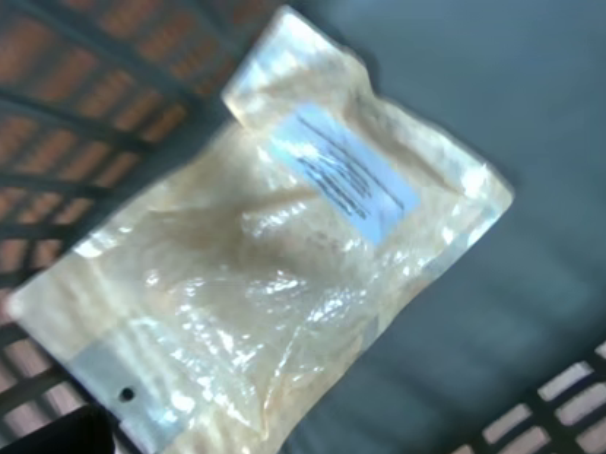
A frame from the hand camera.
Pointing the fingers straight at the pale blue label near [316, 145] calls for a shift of 0.018 m to the left and 0.022 m up.
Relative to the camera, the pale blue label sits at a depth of 0.235 m.
